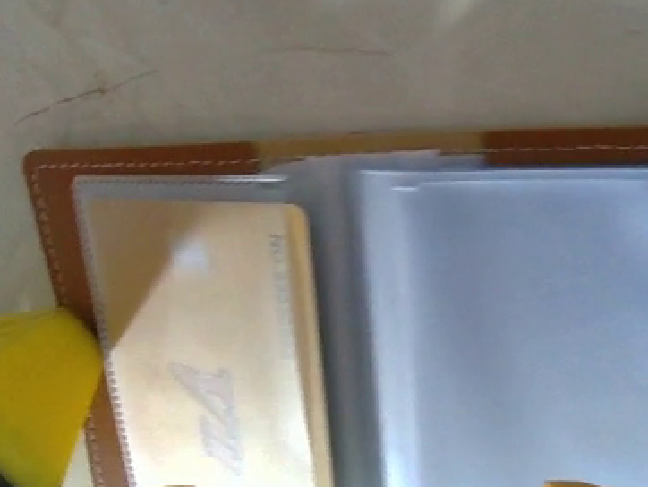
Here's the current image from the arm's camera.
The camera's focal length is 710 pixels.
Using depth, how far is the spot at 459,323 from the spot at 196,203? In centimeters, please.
5.6 cm
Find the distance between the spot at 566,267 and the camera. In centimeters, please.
11.6 cm
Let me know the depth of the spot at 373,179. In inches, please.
5.0 in
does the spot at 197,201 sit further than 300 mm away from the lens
No
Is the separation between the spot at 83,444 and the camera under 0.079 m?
No
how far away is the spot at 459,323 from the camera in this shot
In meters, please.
0.125 m
